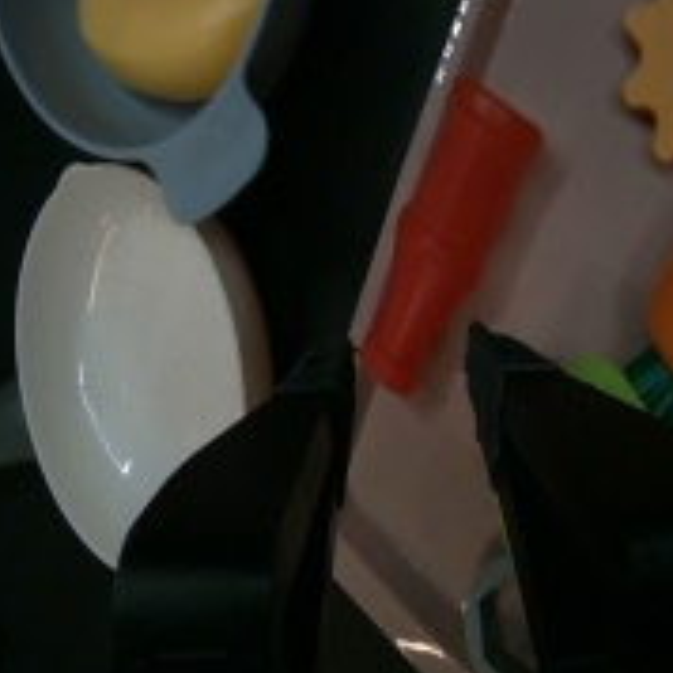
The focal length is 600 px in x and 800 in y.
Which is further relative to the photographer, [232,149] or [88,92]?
[88,92]

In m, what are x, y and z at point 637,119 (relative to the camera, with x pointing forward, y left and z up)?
(0.186, -0.099, 0.054)

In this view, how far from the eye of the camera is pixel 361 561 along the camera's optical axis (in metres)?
0.23

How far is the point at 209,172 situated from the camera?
0.19m

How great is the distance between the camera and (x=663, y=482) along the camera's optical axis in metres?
0.08

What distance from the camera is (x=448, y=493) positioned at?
23.0 centimetres

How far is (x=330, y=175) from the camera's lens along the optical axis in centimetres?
23.3

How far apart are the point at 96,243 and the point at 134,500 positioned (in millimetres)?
88

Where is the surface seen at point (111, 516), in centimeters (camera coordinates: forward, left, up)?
(27.5, 10.0, -6.0)

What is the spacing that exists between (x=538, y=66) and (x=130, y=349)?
18.9 centimetres

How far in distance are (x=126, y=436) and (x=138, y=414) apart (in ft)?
0.04

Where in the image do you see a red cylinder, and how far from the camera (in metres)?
[463, 236], 0.187 metres

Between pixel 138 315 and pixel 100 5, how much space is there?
9.5 centimetres

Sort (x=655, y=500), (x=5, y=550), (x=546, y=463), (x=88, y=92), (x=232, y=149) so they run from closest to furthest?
(x=655, y=500)
(x=546, y=463)
(x=232, y=149)
(x=88, y=92)
(x=5, y=550)

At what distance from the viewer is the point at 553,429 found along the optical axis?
3.67 inches

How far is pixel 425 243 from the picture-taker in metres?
0.19

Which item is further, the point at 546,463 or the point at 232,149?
the point at 232,149

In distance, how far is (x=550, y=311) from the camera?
0.20 metres
